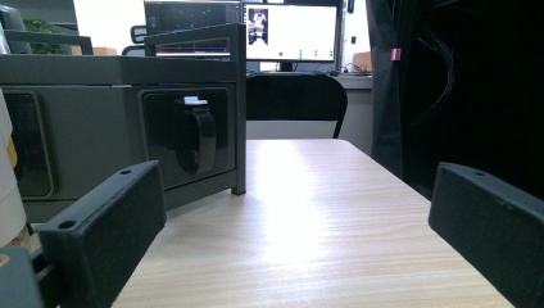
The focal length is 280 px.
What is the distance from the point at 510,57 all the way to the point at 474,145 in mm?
359

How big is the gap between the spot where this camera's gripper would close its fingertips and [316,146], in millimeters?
251

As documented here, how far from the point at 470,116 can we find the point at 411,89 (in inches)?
10.83

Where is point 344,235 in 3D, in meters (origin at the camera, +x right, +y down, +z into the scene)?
(0.040, 0.045, 0.154)

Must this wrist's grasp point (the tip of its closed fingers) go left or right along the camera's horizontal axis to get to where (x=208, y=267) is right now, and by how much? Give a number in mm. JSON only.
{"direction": "left", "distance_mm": 37}

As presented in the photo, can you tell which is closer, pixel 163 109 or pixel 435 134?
pixel 163 109

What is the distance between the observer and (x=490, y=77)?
1.10 meters

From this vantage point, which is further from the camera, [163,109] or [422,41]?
[422,41]

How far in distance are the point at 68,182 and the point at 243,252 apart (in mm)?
95

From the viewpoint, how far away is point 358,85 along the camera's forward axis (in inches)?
60.13

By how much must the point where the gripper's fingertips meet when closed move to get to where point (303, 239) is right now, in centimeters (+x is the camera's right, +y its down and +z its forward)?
(0.8, 3.9, 3.7)

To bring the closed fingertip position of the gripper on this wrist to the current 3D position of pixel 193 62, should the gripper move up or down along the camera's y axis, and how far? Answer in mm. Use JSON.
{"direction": "up", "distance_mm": 58}

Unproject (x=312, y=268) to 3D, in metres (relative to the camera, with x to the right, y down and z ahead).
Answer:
(0.019, 0.052, 0.127)

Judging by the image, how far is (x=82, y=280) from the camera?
2.14 inches

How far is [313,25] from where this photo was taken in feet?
5.91

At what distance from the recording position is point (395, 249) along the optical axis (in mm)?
141

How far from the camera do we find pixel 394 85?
4.304 ft

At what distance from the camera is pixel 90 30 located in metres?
3.45

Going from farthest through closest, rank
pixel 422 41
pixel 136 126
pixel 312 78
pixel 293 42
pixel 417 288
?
pixel 293 42
pixel 422 41
pixel 312 78
pixel 136 126
pixel 417 288

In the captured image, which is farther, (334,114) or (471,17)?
(471,17)

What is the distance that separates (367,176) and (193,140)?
163mm

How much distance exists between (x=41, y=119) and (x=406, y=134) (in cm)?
144.8

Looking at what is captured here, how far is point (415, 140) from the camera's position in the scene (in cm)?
134.6

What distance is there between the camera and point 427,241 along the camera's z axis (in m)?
0.15

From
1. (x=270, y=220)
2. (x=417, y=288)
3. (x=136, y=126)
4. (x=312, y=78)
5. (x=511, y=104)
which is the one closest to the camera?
(x=417, y=288)

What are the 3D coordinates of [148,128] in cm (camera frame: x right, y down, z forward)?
(-6.2, -1.3, 14.0)

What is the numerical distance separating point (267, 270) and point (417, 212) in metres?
0.11
